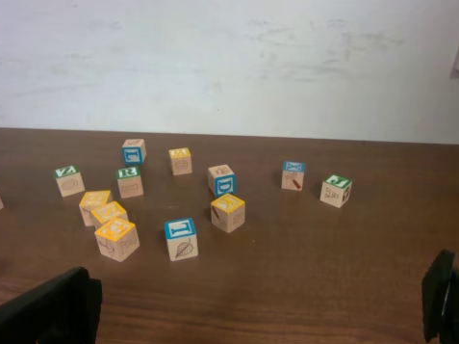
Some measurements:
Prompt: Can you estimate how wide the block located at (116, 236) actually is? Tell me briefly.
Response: To fit around the block located at (116, 236), the fingers should spread 1.8 in.

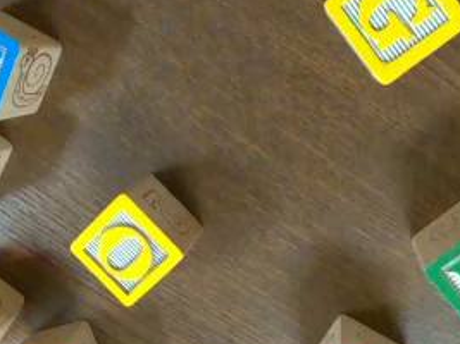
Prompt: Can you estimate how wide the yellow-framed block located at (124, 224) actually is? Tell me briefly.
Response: To fit around the yellow-framed block located at (124, 224), the fingers should spread 1.2 in.

